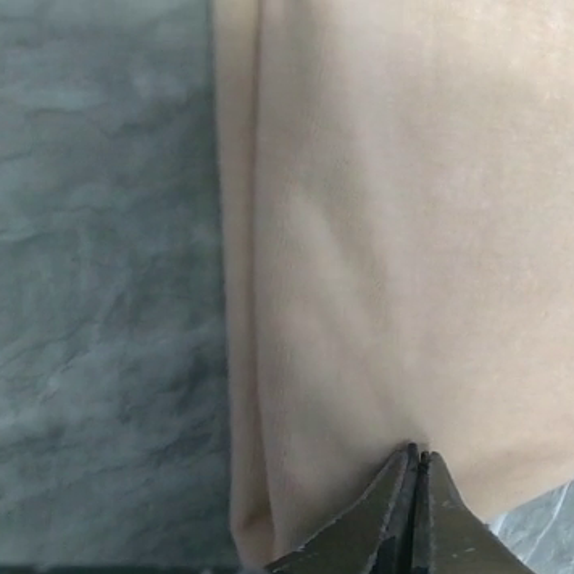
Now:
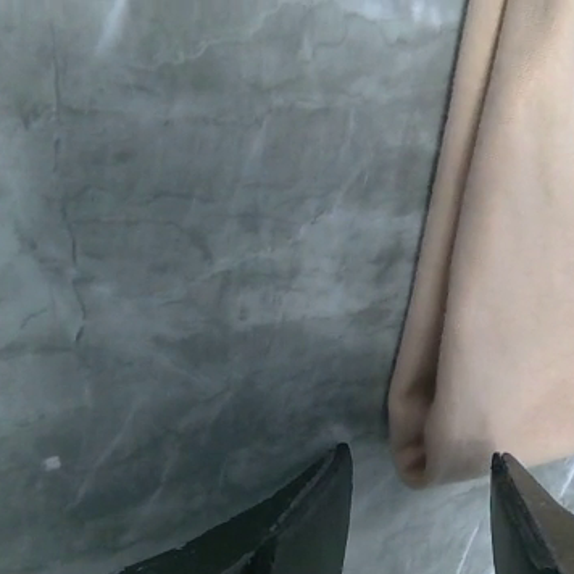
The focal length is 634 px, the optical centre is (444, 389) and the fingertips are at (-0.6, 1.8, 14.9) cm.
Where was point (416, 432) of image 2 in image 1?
[267, 556]
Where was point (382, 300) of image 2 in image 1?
[196, 426]
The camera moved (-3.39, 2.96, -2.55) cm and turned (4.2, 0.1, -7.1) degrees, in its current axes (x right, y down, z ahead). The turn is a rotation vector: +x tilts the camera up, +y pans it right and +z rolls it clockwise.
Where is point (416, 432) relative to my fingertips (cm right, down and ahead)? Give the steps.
Same point in image 1: (267, 556)
Lens distortion: small
With the camera's turn undone = (267, 556) rotated by (-4.2, -0.1, 7.1) degrees = (239, 583)
Disparity in x = 239 − 416 = -177 px
Pixels from centre = 239 − 444 = -205 px
Depth = (focal length × move right − pixels from centre × move ahead) / disparity = (634 × (-3.39) − (-205) × (-2.55)) / (-177) = (-2149.26 − 522.75) / (-177) = -2672.01 / (-177) = 15.1 cm
Right of the camera = (x − centre x) × depth / focal length = (416 − 444) × 15.1 / 634 = -0.7 cm
Down from the camera = (y − centre y) × depth / focal length = (432 − 389) × 15.1 / 634 = 1.0 cm
Offset = (right, down, depth) − fingertips = (-0.7, 1.0, 15.1) − (-0.6, 1.8, 14.9) = (-0.1, -0.8, 0.2) cm
Between the fingers? maybe
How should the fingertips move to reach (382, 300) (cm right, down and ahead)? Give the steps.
Same point in image 1: (196, 426)
Lens distortion: small
With the camera's turn undone = (196, 426) rotated by (-4.2, -0.1, 7.1) degrees = (188, 442)
Disparity in x = 188 − 382 = -194 px
Pixels from centre = 188 − 444 = -256 px
Depth = (focal length × move right − pixels from centre × move ahead) / disparity = (634 × (-3.39) − (-256) × (-2.55)) / (-194) = (-2149.26 − 652.8) / (-194) = -2802.06 / (-194) = 14.4 cm
Right of the camera = (x − centre x) × depth / focal length = (382 − 444) × 14.4 / 634 = -1.4 cm
Down from the camera = (y − centre y) × depth / focal length = (300 − 389) × 14.4 / 634 = -2.0 cm
Offset = (right, down, depth) − fingertips = (-1.4, -2.0, 14.4) − (-0.6, 1.8, 14.9) = (-0.8, -3.8, -0.5) cm
Between the fingers? no
